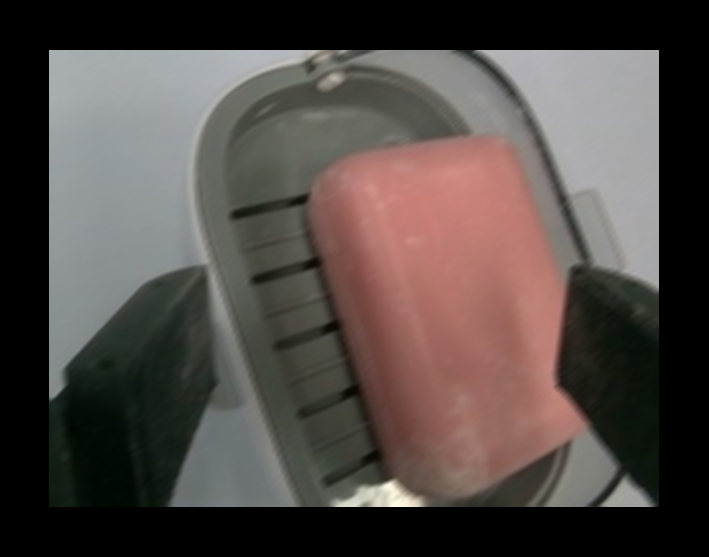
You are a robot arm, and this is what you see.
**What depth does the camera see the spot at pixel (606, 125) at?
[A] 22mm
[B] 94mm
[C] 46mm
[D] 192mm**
D

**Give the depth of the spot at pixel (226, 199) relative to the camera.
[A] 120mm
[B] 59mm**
A

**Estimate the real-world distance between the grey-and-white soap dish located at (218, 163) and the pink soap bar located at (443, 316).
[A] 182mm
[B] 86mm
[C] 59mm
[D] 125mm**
C

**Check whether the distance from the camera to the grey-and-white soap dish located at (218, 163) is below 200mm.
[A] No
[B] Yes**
B

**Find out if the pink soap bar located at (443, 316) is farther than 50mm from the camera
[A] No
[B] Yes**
B

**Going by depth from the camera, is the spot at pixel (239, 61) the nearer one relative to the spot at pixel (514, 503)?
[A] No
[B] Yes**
A

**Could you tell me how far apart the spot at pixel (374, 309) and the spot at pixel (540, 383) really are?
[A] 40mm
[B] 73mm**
A

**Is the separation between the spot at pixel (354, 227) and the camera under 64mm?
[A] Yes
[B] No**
B

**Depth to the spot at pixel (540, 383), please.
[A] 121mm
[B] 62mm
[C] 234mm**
A

